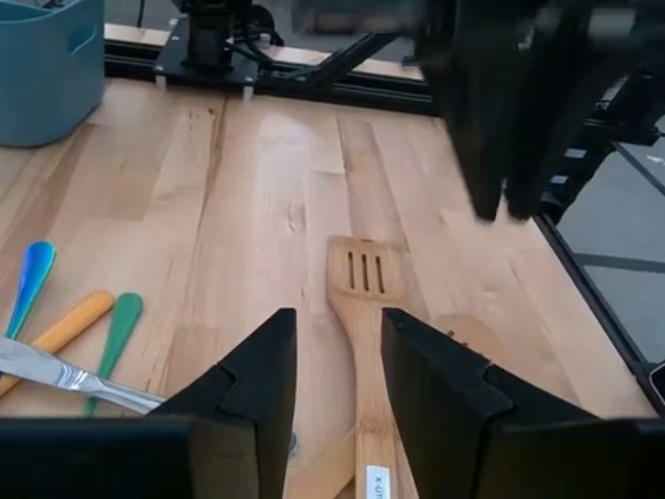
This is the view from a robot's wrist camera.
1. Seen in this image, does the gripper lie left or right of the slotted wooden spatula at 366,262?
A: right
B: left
B
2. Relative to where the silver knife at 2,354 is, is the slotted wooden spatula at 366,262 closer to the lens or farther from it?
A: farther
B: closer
A
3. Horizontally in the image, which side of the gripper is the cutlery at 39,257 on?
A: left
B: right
A
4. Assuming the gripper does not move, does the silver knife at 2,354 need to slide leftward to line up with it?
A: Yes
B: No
B
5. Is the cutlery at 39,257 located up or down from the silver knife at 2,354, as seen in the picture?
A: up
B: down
A
